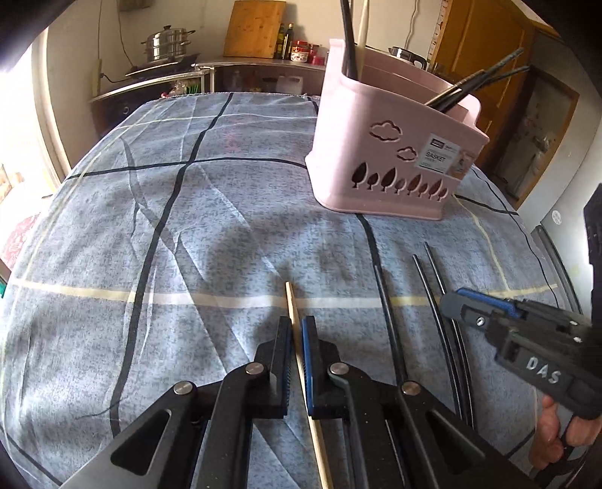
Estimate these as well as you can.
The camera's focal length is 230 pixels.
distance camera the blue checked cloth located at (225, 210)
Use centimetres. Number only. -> 17.0
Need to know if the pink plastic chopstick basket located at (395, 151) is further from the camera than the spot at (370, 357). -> Yes.
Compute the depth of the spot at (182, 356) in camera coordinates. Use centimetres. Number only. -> 10.6
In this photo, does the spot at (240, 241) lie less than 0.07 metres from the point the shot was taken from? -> No.
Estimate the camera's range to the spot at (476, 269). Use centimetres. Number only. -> 17.9
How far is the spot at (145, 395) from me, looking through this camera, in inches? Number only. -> 3.5
